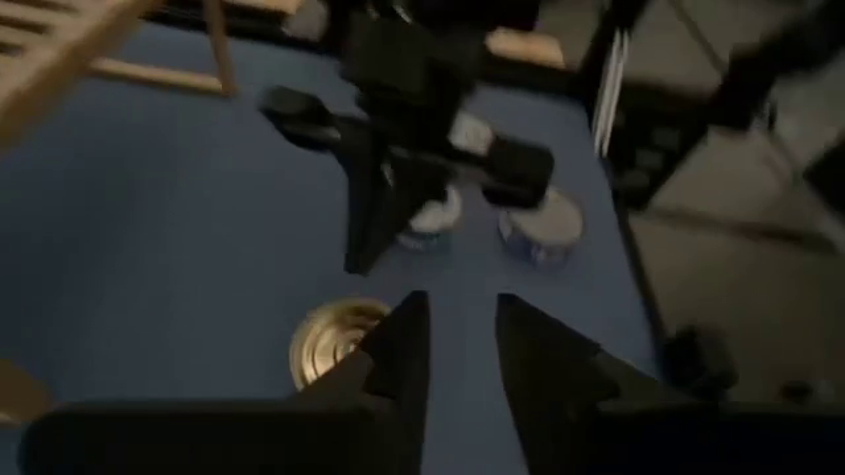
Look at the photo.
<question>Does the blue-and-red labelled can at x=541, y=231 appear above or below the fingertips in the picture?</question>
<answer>Above</answer>
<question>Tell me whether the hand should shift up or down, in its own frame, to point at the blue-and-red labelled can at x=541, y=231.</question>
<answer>Down</answer>
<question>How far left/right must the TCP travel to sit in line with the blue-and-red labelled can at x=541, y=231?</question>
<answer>Right by 10.3 centimetres</answer>
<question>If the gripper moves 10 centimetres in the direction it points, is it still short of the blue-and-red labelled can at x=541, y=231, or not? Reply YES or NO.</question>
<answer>YES</answer>
